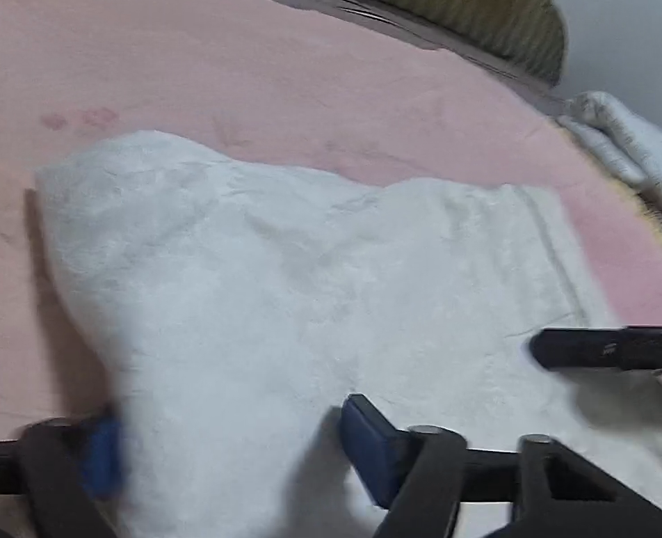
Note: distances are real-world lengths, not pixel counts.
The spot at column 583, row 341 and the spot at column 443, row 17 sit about 1812mm from each other.
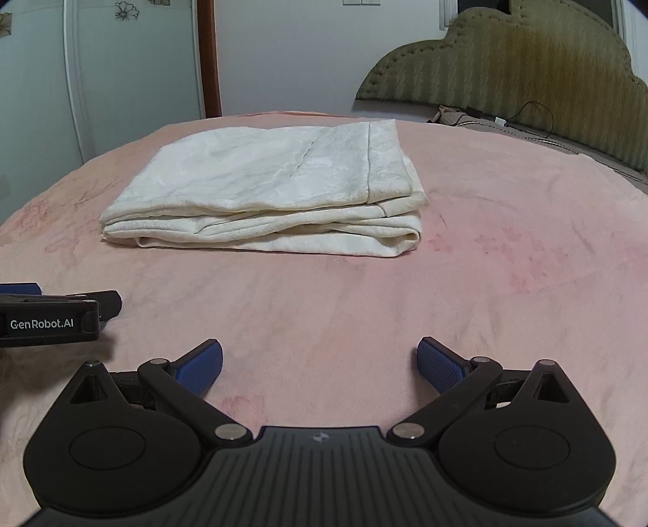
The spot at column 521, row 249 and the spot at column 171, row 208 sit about 285mm from each other.
